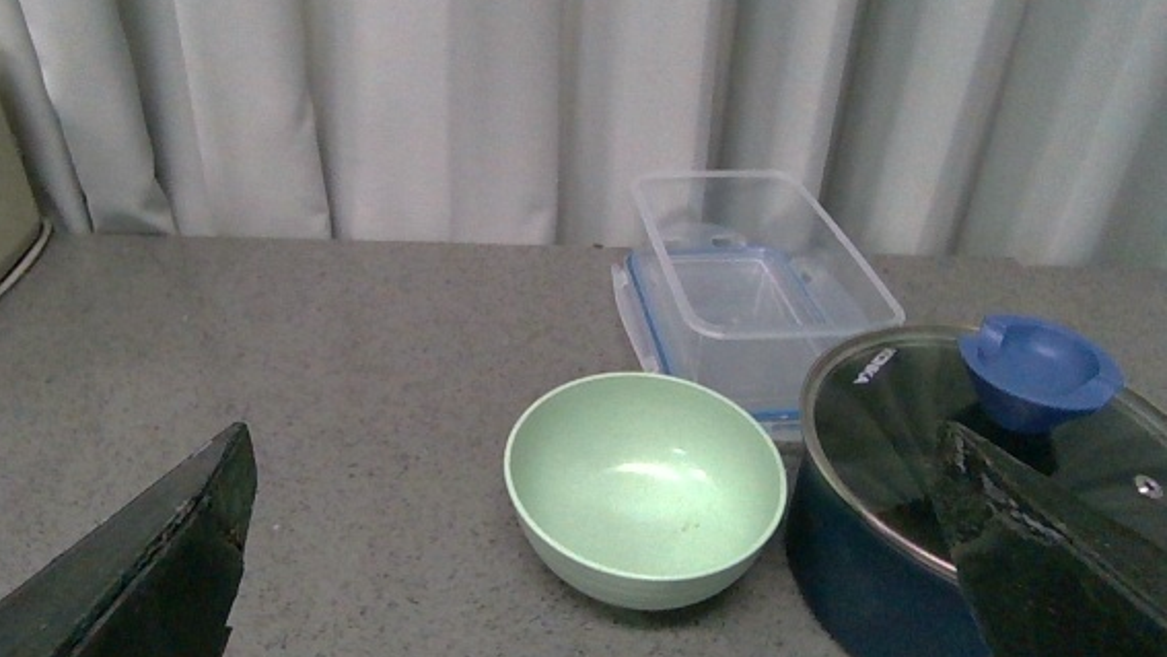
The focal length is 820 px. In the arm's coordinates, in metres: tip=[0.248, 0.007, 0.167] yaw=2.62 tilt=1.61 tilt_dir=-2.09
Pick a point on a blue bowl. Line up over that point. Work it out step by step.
Blue bowl: pixel (1040, 373)
Spot straight below the gripper: below the image
Gap right in the image ≈ 0.204 m
Gap up in the image ≈ 0.193 m
Image right, in the arm's axes = (cos(yaw), sin(yaw)) = (cos(2.62), sin(2.62)) = (-0.867, 0.498)
Image up, in the arm's axes = (-sin(yaw), cos(yaw)) = (-0.498, -0.867)
Move = gap right × image right + gap up × image up = 0.204 × (-0.867, 0.498) + 0.193 × (-0.498, -0.867) = (-0.273, -0.066) m
Target = tip + move = (0.248, 0.007) + (-0.273, -0.066) = (-0.025, -0.059) m
Length of the move = √((-0.273)² + (-0.066)²) = 0.281 m
Lined up to begin with (within 0.02 m)? 0.281 ≥ 0.02, so no
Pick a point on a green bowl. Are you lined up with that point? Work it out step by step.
Green bowl: pixel (647, 485)
Spot straight below the gripper: below the image
Gap right in the image ≈ 0.059 m
Gap up in the image ≈ 0.255 m
Image right, in the arm's axes = (cos(yaw), sin(yaw)) = (cos(2.62), sin(2.62)) = (-0.867, 0.498)
Image up, in the arm's axes = (-sin(yaw), cos(yaw)) = (-0.498, -0.867)
Move = gap right × image right + gap up × image up = 0.059 × (-0.867, 0.498) + 0.255 × (-0.498, -0.867) = (-0.178, -0.192) m
Target = tip + move = (0.248, 0.007) + (-0.178, -0.192) = (0.070, -0.185) m
Length of the move = √((-0.178)² + (-0.192)²) = 0.262 m
Lined up (within 0.02 m)? 0.262 ≥ 0.02, so no
